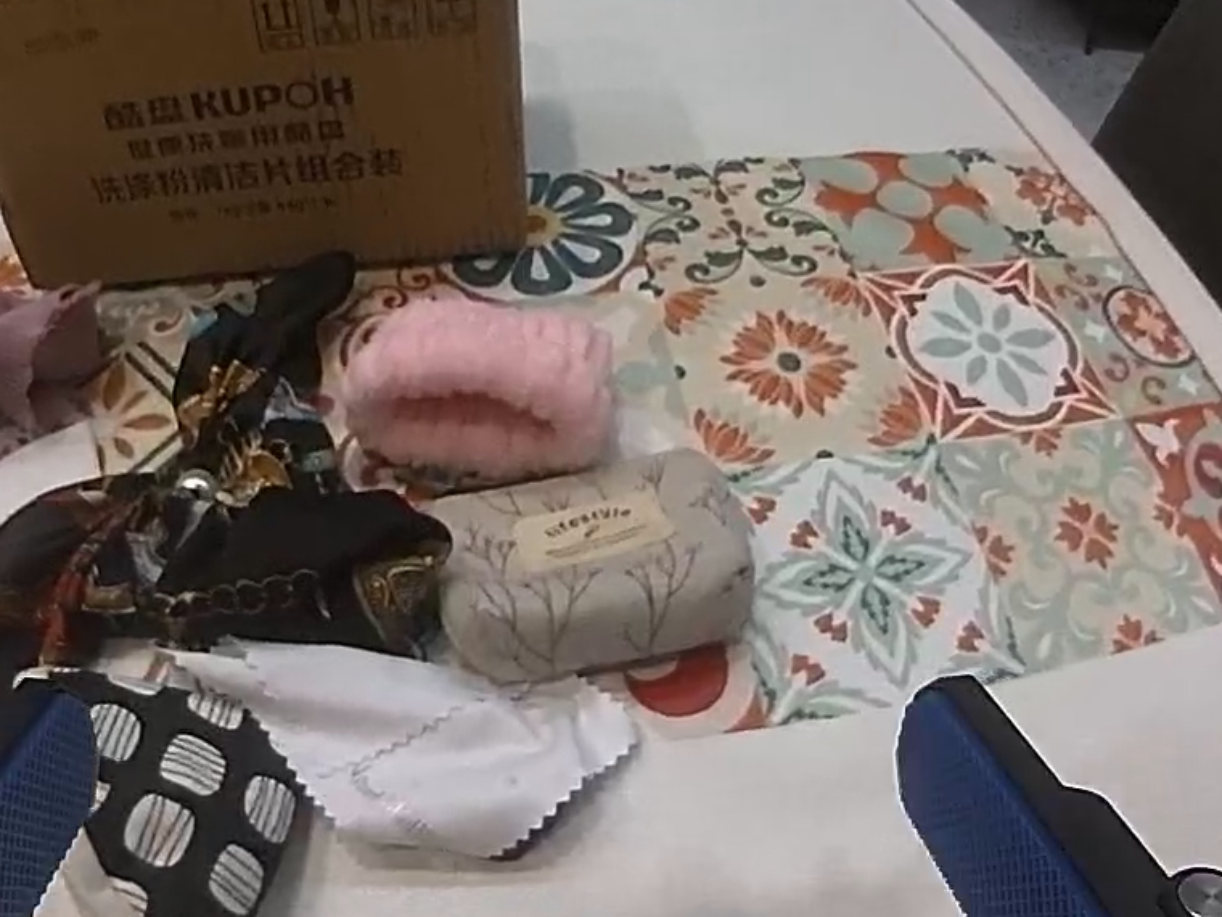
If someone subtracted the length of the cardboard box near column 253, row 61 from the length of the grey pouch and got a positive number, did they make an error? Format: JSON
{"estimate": "yes"}

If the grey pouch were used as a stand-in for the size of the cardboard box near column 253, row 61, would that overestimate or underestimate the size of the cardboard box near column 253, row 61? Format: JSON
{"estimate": "underestimate"}

